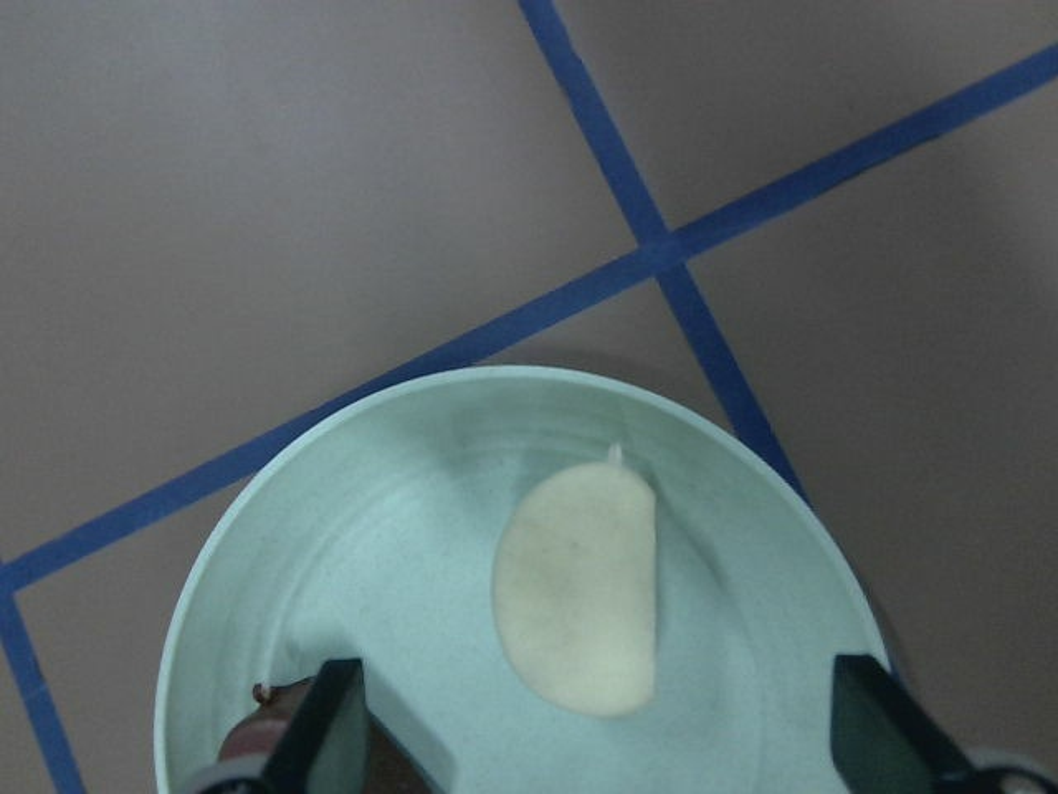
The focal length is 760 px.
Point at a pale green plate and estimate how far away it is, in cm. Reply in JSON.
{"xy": [354, 550], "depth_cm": 23.2}
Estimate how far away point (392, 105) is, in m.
0.24
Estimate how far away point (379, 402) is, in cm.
21.1
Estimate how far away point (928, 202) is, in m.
0.22
